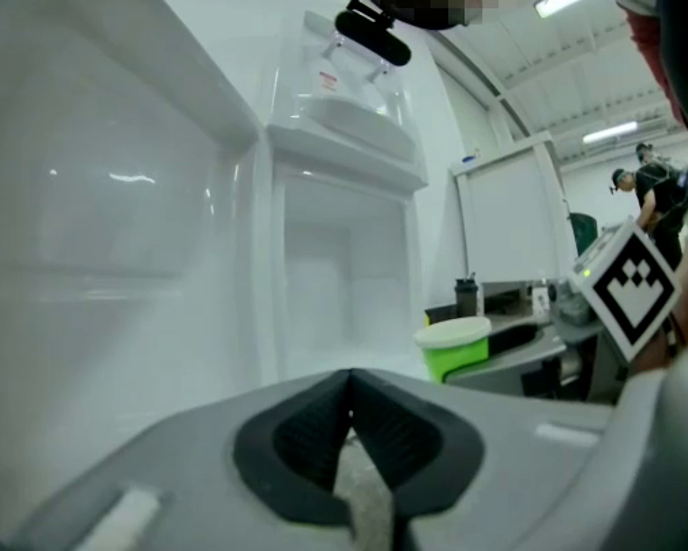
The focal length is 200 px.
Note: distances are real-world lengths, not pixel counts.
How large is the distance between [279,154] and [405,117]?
0.286 meters

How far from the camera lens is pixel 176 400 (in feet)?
0.387

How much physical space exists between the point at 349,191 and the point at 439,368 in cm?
27.5

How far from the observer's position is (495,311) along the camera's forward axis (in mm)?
929

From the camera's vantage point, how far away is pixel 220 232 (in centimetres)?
17.2

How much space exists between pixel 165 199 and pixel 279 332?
0.178m

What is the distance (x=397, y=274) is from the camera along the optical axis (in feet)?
1.250

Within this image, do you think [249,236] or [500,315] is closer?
[249,236]

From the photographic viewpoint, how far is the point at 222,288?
173 millimetres

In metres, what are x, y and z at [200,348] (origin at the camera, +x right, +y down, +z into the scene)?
(-0.122, 0.064, 0.150)

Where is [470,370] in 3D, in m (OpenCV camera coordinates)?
(0.096, 0.073, 0.135)

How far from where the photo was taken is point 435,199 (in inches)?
34.52

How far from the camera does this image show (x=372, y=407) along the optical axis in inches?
3.39

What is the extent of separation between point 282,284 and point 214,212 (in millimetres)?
112

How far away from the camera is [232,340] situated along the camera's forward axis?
177 mm

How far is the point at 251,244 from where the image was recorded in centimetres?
18.7

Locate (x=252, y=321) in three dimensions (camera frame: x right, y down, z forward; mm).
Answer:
(-88, 45, 186)

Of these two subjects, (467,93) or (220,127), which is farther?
(467,93)

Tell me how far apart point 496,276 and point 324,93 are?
1.009m

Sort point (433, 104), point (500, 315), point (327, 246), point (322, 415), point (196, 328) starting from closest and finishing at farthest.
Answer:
1. point (322, 415)
2. point (196, 328)
3. point (327, 246)
4. point (500, 315)
5. point (433, 104)

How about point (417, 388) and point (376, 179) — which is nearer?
point (417, 388)

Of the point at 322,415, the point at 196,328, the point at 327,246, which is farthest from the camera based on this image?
the point at 327,246

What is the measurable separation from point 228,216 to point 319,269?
0.274m
